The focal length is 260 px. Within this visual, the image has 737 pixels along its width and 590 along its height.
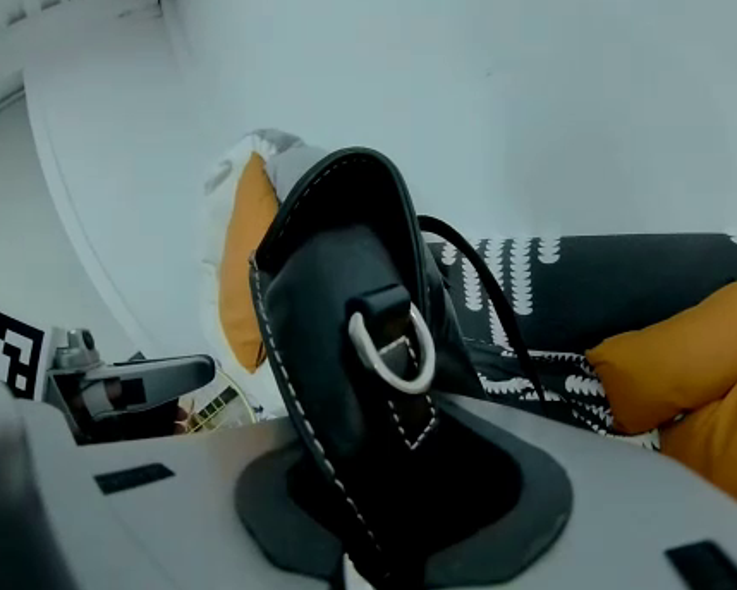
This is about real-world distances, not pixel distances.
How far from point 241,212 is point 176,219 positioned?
102.5cm

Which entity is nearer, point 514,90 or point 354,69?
point 514,90

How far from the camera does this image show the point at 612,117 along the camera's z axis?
0.843 ft

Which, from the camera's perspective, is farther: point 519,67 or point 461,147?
point 461,147

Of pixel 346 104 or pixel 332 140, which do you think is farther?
pixel 332 140

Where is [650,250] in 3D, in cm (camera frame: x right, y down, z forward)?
(52.5, -6.9, 31.4)

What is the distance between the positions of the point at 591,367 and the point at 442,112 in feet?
2.117

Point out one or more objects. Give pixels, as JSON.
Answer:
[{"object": "metal ring", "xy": [395, 341]}]

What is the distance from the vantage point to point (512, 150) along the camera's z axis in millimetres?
417

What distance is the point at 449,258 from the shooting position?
2.115 ft

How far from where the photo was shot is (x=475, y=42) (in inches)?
12.74

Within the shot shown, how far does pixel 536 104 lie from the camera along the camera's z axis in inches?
13.07

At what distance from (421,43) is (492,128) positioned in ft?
0.782

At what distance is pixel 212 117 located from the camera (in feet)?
3.200

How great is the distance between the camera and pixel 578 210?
15.71 inches

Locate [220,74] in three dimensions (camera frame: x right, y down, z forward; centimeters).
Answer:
(-67.3, -89.7, 82.5)

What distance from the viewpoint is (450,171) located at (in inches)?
21.00

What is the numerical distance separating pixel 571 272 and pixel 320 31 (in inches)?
34.16
